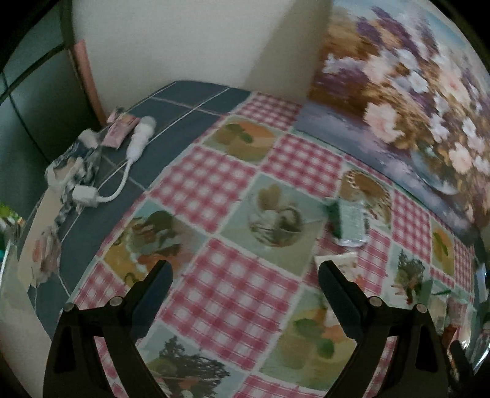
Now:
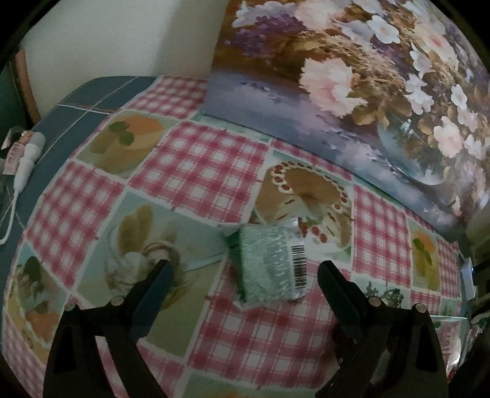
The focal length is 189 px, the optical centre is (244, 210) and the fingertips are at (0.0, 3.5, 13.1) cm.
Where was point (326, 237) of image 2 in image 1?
[377, 216]
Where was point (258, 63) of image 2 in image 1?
[339, 101]
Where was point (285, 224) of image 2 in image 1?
[358, 203]
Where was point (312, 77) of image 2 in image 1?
[372, 115]
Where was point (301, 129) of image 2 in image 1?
[362, 149]
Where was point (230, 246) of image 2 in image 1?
[330, 211]
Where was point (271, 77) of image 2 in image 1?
[346, 112]
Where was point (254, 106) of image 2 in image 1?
[335, 130]
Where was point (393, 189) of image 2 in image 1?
[420, 195]
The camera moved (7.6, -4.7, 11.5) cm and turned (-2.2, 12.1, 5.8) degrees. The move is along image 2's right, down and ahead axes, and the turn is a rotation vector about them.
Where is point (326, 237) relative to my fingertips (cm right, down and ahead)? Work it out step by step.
In image 1: (377, 216)
Lens distortion: too large to triangulate
Depth ≈ 17.6 cm
Right of the camera ≈ 8.3 cm
Down from the camera ≈ 2.7 cm
From the fingertips = (right, down, depth) - fingertips = (8.3, 2.7, 17.6) - (0.0, 3.5, 13.1) = (8.3, -0.8, 4.5) cm
Between the fingers? no
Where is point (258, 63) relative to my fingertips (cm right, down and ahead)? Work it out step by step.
In image 1: (339, 101)
Lens distortion: too large to triangulate
Depth ≈ 17.3 cm
Right of the camera ≈ 1.7 cm
Down from the camera ≈ -17.5 cm
From the fingertips = (right, down, depth) - fingertips = (1.7, -17.5, 17.3) - (0.0, 3.5, 13.1) = (1.7, -21.0, 4.2) cm
Between the fingers? no
